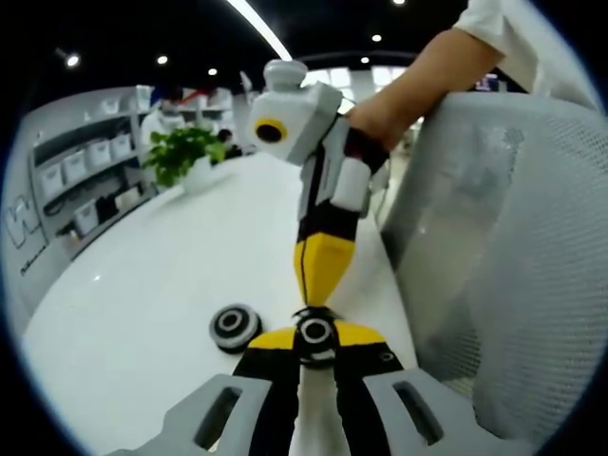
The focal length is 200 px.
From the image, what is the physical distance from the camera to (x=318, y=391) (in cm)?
9.9

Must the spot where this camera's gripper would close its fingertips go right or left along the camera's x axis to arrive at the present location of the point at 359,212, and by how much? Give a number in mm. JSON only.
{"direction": "right", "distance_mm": 27}

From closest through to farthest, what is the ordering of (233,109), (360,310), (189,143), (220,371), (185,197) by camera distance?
(220,371)
(360,310)
(189,143)
(185,197)
(233,109)

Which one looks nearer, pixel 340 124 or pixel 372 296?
pixel 340 124

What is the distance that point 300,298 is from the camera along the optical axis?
17.5 cm

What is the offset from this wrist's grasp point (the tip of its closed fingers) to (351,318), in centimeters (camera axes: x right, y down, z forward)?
(2.8, 0.8, 3.2)

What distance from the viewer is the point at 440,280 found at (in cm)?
15.2

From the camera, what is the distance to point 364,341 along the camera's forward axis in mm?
85

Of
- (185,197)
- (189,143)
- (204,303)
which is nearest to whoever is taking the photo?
(204,303)

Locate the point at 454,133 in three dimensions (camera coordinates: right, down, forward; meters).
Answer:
(0.146, -0.102, 0.148)

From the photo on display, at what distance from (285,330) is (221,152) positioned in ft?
2.448

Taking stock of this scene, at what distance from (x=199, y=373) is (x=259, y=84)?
5.619m

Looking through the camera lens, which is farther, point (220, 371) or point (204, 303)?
point (204, 303)

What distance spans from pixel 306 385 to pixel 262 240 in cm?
20.4

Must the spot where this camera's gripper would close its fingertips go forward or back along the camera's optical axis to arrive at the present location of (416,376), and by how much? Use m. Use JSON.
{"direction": "back", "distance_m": 0.065}

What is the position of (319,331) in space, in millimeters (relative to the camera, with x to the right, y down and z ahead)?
(6, 65, 124)

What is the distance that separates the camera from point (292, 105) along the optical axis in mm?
123

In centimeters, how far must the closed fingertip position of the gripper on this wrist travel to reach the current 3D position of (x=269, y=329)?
5.4

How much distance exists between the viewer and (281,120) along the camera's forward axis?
0.439ft

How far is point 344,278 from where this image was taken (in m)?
0.189

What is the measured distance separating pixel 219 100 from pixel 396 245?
14.919 ft

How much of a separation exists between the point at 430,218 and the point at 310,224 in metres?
0.132

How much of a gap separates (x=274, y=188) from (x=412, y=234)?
0.382 metres

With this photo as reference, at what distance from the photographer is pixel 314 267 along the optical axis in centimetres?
11.9

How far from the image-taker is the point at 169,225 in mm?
421

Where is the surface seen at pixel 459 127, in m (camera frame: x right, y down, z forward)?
(0.149, -0.107, 0.141)

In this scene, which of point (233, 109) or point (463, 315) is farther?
point (233, 109)
